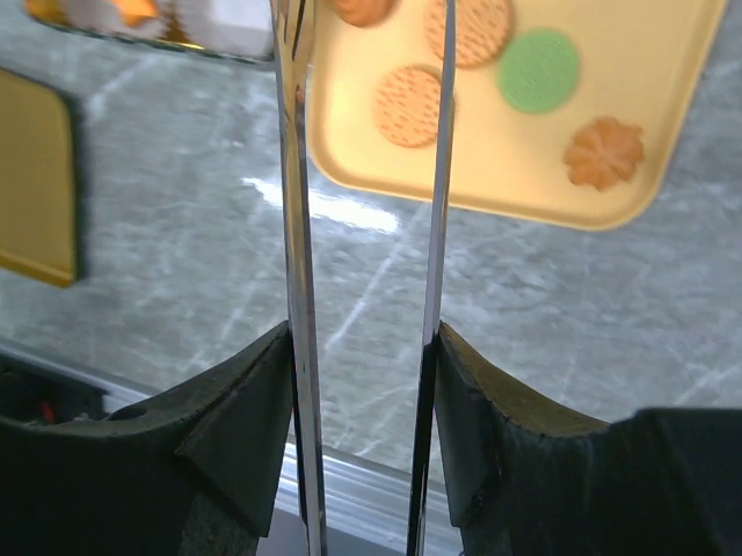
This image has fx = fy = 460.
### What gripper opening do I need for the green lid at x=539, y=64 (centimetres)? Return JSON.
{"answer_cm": 4.5}

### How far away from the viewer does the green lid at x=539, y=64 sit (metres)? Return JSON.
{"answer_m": 0.260}

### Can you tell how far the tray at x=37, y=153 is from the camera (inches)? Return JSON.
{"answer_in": 14.8}

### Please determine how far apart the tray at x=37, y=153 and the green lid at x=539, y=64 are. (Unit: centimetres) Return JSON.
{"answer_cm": 39.6}

